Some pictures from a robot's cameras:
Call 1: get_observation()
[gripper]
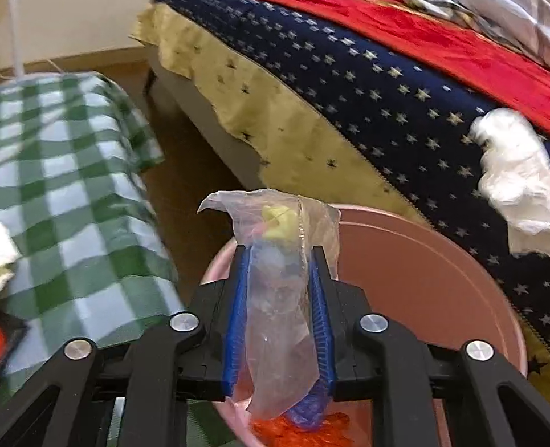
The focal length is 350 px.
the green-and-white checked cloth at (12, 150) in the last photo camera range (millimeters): 283
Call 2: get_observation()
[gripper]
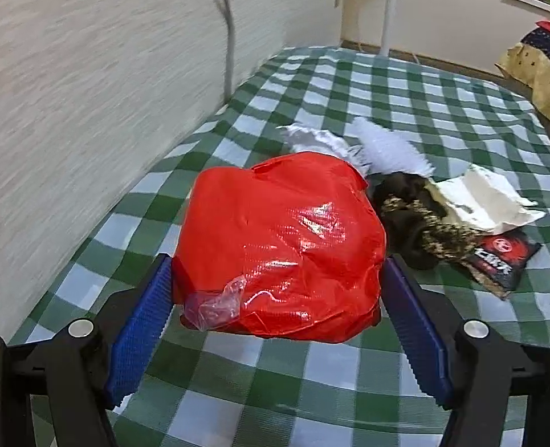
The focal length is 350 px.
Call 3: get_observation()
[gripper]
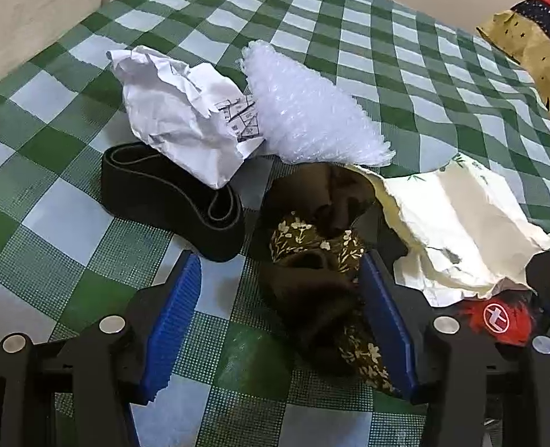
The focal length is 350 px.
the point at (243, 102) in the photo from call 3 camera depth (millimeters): 144
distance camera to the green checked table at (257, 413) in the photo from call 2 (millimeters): 176
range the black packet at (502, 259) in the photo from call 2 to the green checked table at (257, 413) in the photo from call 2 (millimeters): 230
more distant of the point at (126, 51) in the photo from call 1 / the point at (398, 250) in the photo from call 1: point at (126, 51) in the photo from call 1
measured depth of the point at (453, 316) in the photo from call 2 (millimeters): 82
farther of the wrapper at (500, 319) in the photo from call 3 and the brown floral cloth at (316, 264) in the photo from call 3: wrapper
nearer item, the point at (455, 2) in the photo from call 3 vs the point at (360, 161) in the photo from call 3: point at (360, 161) in the photo from call 3
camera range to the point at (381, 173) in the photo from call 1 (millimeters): 342
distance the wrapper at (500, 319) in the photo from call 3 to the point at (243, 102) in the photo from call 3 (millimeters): 160
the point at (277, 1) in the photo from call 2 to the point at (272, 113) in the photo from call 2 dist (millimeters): 277
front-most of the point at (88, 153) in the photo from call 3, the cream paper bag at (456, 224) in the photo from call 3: point at (88, 153) in the photo from call 3
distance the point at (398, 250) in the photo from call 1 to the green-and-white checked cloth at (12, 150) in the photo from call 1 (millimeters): 401
